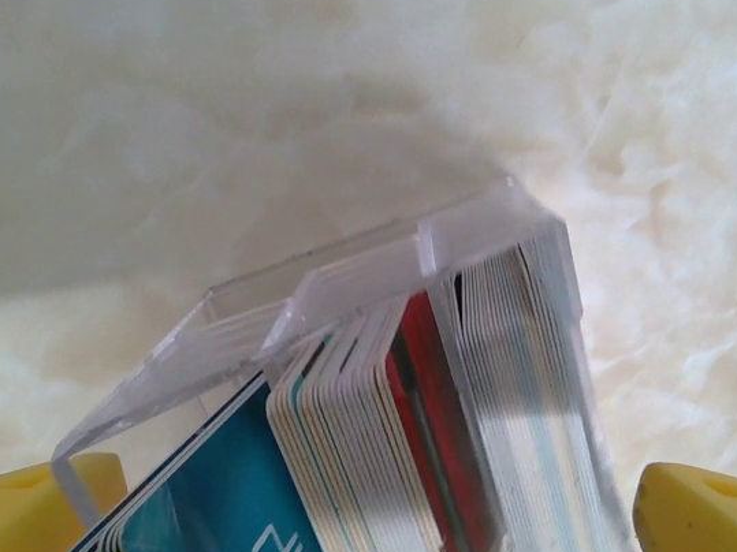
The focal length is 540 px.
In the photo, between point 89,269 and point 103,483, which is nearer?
point 103,483

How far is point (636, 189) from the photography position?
0.552 feet

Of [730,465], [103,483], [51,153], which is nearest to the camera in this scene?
[103,483]

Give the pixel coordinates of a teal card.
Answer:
(219, 504)

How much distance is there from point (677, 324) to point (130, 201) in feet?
0.576

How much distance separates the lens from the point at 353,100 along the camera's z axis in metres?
0.141

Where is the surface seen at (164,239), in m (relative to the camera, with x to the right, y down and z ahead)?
(-0.051, -0.009, 0.135)

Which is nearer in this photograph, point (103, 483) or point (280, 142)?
point (103, 483)

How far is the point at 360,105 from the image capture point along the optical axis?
14.2 cm

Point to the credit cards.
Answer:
[356, 477]

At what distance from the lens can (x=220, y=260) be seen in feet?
0.459

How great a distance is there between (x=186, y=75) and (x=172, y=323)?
6.1 cm

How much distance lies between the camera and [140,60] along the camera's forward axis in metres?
0.127

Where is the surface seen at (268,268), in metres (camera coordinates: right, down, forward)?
(-0.026, -0.002, 0.143)

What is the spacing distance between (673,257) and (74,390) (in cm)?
18.4

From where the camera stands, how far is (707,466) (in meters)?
0.199

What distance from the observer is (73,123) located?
0.412 feet

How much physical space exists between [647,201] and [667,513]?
0.114m

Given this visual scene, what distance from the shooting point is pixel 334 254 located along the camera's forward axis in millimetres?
147
